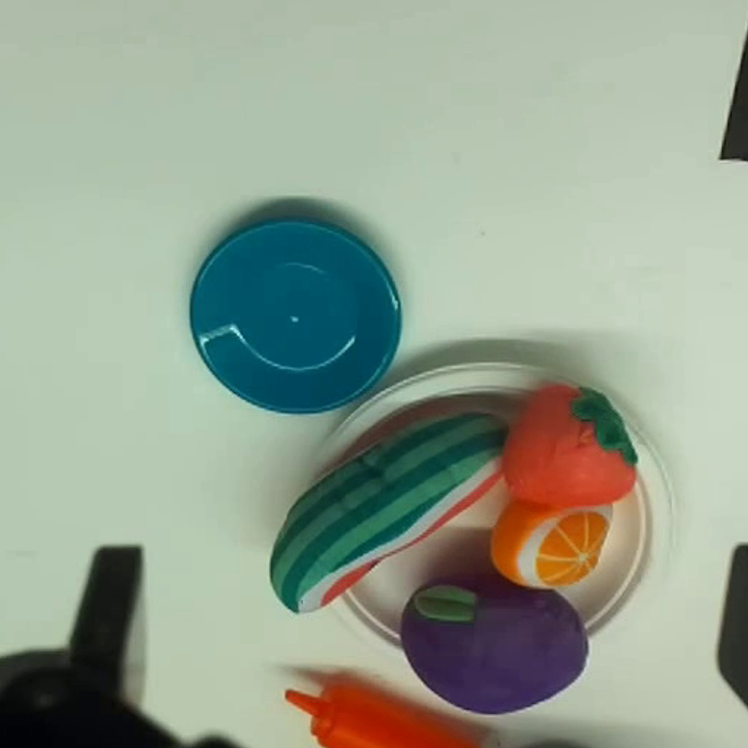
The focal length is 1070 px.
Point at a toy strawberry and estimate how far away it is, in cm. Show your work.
Pixel: (571, 457)
Edge pixels: (505, 445), (631, 445)
Size in pixels = 631 - 505 = 126 px
True size ≈ 5.2 cm
Distance from the camera = focal length × true size / size in pixels = 1070 × 5.2 / 126 = 44.2 cm
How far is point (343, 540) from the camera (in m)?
0.491
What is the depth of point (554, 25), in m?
0.445
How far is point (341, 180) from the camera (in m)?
0.486
